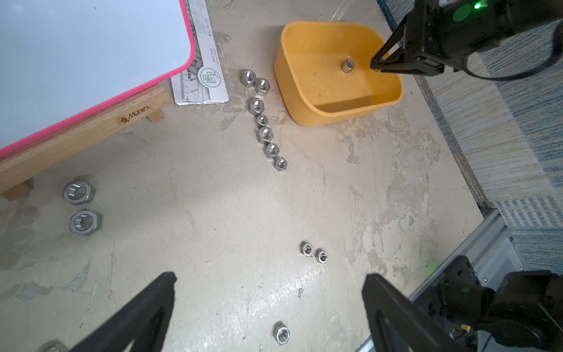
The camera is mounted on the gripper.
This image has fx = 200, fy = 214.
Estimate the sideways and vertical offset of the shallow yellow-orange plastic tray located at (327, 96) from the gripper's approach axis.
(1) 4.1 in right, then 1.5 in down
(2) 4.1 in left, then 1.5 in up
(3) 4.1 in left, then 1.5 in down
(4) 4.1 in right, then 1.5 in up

(4) 4.1 in right, then 1.5 in up

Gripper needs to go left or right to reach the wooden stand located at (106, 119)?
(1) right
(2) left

(2) left

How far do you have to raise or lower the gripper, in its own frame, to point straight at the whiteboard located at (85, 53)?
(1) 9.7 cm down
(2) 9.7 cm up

(2) 9.7 cm up

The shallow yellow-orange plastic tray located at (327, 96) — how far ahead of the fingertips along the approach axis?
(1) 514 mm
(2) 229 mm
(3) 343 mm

(3) 343 mm

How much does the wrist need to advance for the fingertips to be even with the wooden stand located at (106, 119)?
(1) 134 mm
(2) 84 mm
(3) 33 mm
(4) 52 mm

(1) 134 mm

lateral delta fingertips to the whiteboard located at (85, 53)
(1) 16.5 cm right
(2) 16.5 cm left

(2) 16.5 cm left

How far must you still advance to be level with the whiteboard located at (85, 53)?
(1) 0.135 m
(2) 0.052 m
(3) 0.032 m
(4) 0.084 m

(1) 0.135 m

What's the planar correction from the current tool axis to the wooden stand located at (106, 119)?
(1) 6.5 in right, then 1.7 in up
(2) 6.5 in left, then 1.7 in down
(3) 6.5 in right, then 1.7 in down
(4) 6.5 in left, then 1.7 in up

(4) 6.5 in left, then 1.7 in up

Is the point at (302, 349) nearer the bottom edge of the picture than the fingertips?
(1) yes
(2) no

(1) yes

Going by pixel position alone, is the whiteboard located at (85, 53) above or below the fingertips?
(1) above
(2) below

(1) above

